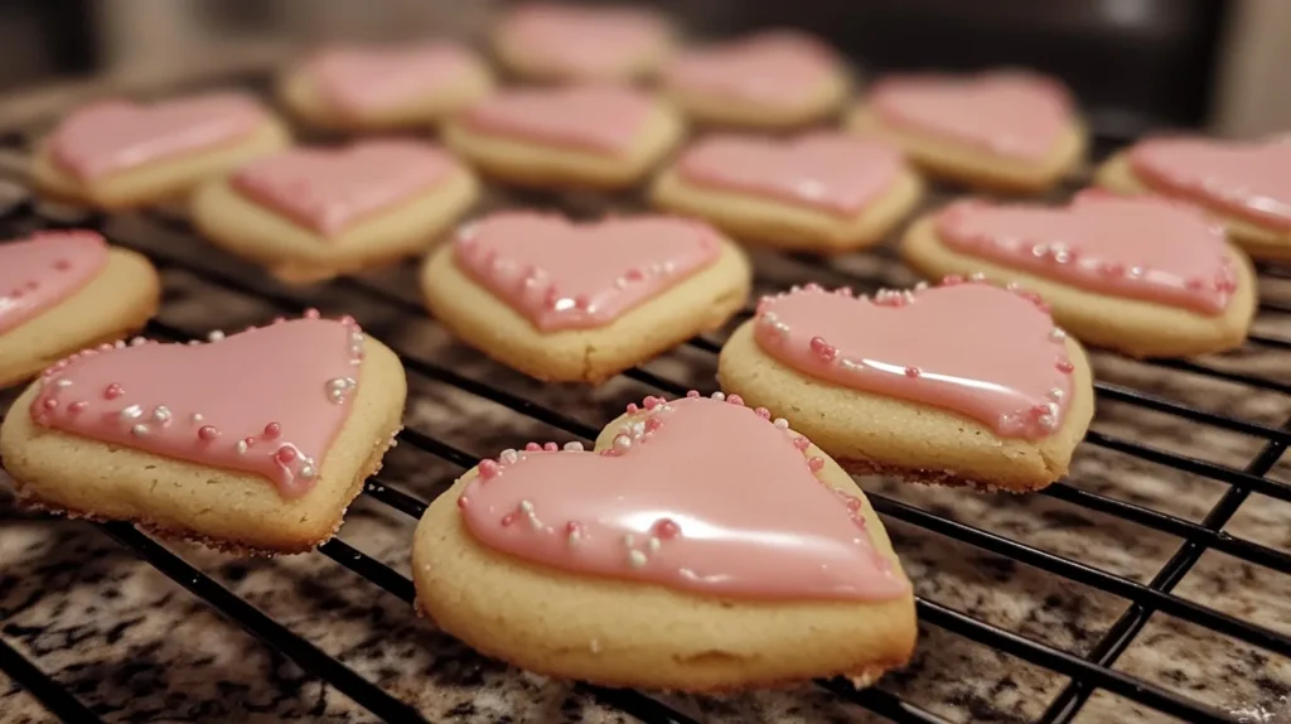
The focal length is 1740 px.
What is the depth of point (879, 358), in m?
0.284
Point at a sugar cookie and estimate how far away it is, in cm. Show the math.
Pixel: (667, 559)
Endpoints: (416, 544), (904, 574)
Size in the image = √((904 - 416)² + (574 - 544)²) = 489 px
True size ≈ 6.8 cm
Depth = focal length · true size / size in the image = 1740 · 6.8 / 489 = 24.2 cm
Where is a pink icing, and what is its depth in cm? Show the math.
Pixel: (683, 508)
Endpoints: (467, 486), (904, 578)
Size in the image = √((904 - 467)² + (578 - 486)²) = 447 px
True size ≈ 6.3 cm
Depth = focal length · true size / size in the image = 1740 · 6.3 / 447 = 24.5 cm
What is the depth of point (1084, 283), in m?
0.321
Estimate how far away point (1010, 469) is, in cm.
27.5
